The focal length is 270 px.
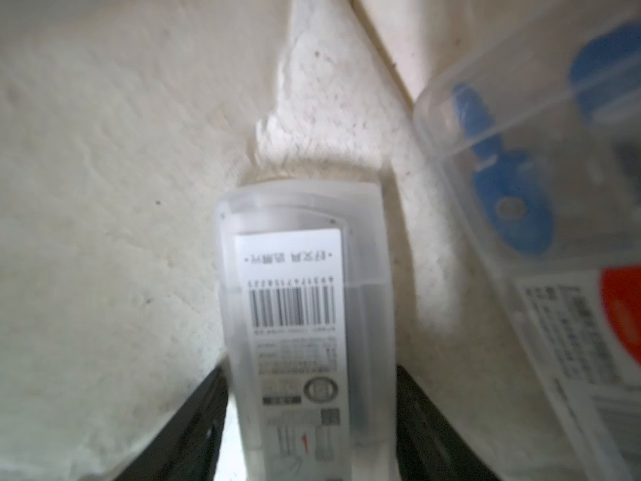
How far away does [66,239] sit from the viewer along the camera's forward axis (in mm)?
82

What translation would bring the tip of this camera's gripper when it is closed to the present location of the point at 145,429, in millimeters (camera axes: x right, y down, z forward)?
(-61, 16, 1)

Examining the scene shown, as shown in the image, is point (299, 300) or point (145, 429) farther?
point (145, 429)

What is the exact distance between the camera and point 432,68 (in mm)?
80

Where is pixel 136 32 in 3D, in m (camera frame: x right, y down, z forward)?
(-0.053, -0.056, 0.074)

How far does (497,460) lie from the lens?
98 millimetres

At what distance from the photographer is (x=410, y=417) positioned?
0.258ft

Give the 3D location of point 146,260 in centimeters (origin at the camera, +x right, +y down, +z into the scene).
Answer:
(-5.7, 0.6, 8.5)

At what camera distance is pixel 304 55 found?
0.078 meters

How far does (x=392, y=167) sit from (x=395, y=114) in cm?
1.5

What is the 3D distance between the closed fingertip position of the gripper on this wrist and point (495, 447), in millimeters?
67

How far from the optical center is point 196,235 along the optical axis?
0.084 meters

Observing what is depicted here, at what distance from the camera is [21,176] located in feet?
0.256

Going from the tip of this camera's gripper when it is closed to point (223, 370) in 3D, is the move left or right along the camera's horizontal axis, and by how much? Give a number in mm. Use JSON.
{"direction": "left", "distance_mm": 30}

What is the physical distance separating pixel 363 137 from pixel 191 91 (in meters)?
0.053

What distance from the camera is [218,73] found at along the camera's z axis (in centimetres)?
7.7

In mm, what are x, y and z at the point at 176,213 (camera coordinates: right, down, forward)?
(-45, -8, 82)

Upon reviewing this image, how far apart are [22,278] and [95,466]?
0.070m

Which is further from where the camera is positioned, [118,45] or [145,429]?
[145,429]

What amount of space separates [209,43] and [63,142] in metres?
0.052

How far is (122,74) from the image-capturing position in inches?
2.97

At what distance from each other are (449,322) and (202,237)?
8.5cm

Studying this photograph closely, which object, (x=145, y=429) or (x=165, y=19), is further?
(x=145, y=429)

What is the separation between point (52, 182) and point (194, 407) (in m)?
0.077
